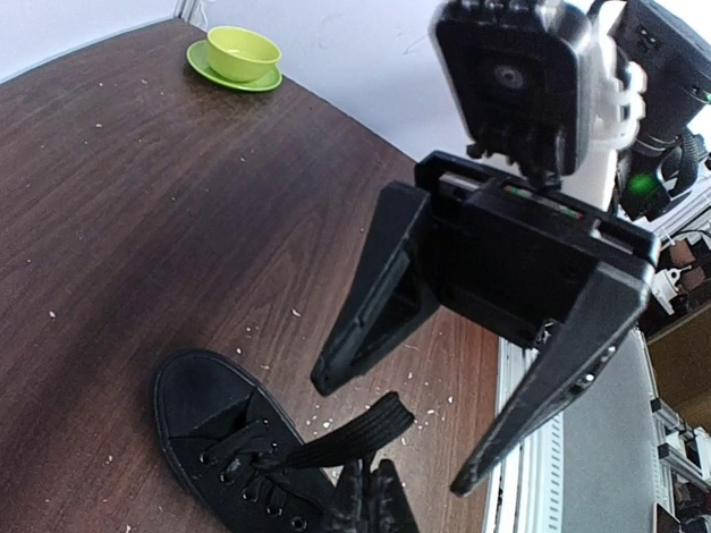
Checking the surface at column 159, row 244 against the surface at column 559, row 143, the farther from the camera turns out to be the surface at column 159, row 244.
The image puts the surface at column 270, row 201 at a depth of 15.7 in.
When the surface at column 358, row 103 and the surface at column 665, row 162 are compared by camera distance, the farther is the surface at column 358, row 103.
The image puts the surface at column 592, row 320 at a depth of 3.7 in.
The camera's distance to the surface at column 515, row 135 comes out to 4.0 in.
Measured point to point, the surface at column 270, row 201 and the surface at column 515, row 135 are 13.0 in apart.
